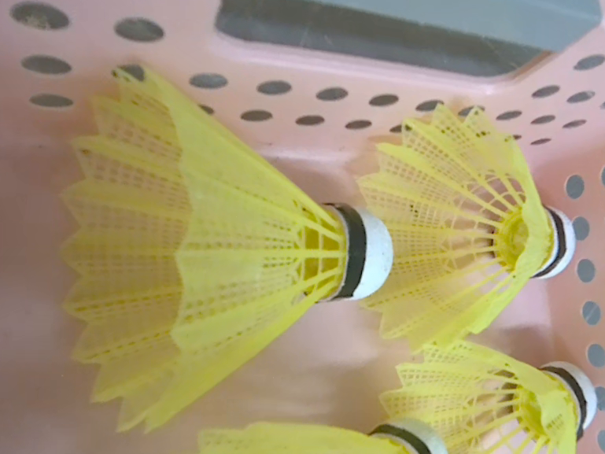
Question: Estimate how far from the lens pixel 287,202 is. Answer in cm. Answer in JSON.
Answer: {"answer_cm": 12.1}

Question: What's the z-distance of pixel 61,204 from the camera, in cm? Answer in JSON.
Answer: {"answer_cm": 14.3}

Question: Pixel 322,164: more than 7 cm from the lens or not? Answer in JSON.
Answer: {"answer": true}

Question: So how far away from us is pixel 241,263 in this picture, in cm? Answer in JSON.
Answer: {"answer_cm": 10.6}

